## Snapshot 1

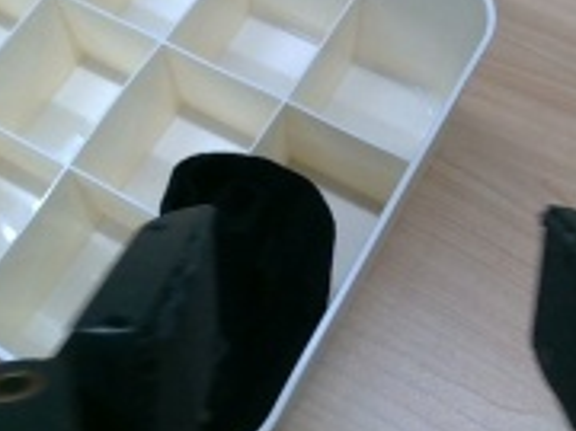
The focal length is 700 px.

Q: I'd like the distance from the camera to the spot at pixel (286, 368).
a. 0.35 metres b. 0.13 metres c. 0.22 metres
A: c
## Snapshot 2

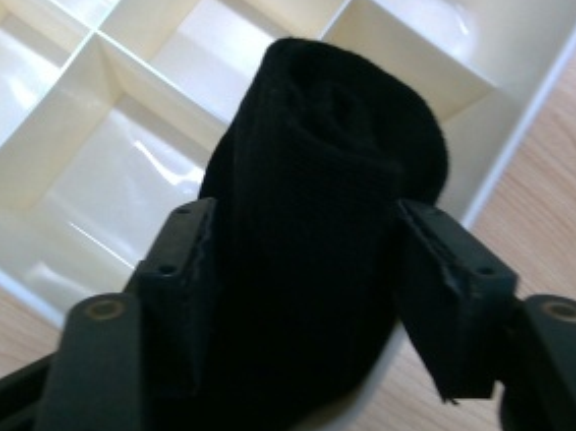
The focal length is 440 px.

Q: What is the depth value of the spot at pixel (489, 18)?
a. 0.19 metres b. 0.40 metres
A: a
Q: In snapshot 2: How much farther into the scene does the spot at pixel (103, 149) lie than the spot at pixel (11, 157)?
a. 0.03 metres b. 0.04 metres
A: b
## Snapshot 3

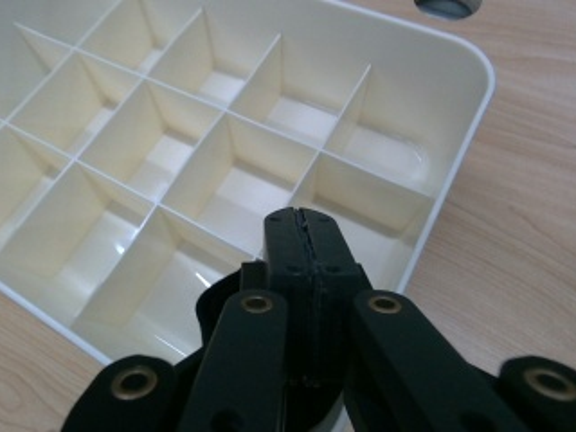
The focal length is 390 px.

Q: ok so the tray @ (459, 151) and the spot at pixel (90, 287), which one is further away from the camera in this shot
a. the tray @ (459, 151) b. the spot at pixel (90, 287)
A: b
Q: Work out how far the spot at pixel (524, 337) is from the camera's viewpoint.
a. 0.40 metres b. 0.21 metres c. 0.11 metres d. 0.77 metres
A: b
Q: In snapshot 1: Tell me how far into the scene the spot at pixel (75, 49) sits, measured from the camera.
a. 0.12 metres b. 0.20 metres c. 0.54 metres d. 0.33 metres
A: d
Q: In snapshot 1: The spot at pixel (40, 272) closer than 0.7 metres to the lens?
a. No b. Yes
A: b
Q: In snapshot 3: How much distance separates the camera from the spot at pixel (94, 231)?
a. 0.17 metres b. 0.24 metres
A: b
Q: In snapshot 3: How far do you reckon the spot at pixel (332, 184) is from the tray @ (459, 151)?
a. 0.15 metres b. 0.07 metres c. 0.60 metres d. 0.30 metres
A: b
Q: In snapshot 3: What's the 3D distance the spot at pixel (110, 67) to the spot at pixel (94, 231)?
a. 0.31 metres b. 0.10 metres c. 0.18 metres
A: b
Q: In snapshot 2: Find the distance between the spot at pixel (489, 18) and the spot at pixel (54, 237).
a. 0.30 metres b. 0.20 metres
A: b
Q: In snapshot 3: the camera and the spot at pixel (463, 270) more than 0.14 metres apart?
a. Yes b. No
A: a
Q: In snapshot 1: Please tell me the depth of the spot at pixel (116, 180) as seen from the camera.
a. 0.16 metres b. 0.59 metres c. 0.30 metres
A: c
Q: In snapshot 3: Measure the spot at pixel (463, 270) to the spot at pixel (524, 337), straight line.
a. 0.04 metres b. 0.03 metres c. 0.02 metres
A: a
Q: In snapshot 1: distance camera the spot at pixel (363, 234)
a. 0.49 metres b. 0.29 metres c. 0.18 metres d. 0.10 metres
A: b
